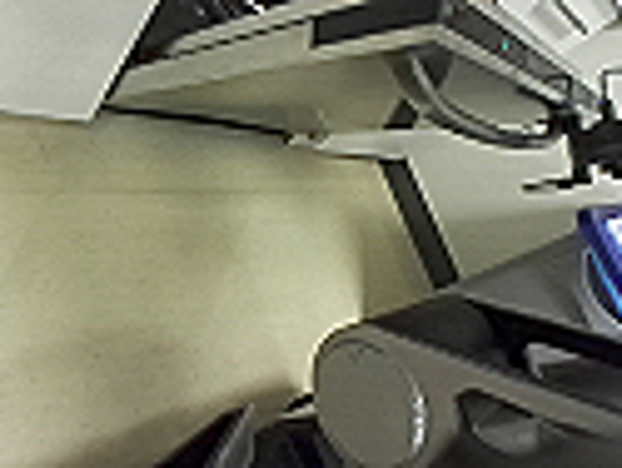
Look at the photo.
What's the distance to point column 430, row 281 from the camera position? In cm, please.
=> 166.8 cm
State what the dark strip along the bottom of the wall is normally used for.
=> It normally covers the joint between the wall and the floor and protects the wall from scuffs.
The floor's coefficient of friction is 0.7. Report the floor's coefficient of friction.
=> The floor's coefficient of friction is 0.7.
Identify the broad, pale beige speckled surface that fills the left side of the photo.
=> It is the floor of the room.
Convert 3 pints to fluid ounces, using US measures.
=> 48 US fluid ounces
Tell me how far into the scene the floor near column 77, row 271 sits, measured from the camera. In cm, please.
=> 84.4 cm
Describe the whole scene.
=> A tilted, blurry view shows a pale beige floor with a light-coloured wall and a dark strip along its base. A grey piece of equipment with a rounded end fills the lower right, and a light-coloured unit with a curved cable or hose is at the top. A bright blue object is partly visible at the right edge.
